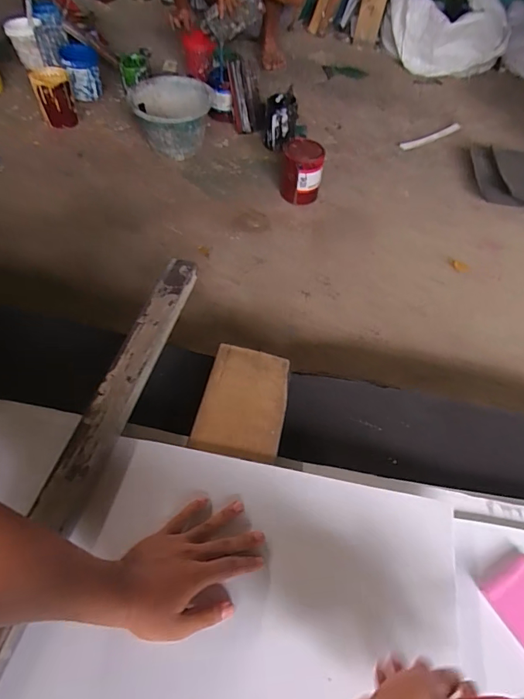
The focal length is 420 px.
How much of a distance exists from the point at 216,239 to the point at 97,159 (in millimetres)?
455

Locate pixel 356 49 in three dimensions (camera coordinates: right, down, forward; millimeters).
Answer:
(393, -1246, 1684)

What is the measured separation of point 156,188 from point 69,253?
317 millimetres

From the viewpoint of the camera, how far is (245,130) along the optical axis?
132.7cm

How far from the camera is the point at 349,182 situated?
119.2 cm

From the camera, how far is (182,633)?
45.4cm

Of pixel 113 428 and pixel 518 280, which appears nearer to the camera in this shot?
pixel 113 428

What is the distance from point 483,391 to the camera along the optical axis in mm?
872

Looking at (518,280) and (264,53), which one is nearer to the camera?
(518,280)

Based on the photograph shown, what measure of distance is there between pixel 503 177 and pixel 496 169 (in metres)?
0.033

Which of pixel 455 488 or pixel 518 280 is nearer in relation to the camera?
pixel 455 488

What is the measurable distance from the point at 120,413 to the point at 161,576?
22.4cm

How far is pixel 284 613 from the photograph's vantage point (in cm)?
50.8

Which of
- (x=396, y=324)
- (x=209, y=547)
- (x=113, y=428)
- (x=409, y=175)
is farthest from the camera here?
(x=409, y=175)

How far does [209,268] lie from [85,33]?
95.8 centimetres

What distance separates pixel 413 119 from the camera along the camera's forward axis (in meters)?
1.404

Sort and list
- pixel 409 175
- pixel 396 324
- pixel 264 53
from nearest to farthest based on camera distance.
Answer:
pixel 396 324 → pixel 409 175 → pixel 264 53

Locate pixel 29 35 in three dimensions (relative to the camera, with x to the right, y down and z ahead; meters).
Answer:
(-0.719, -0.972, 1.262)

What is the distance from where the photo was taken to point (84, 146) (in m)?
1.192

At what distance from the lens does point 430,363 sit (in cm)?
91.0

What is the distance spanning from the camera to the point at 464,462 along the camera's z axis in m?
0.676

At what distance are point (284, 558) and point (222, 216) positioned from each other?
2.822ft

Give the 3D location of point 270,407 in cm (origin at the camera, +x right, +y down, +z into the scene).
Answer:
(1.2, 8.7, 64.6)
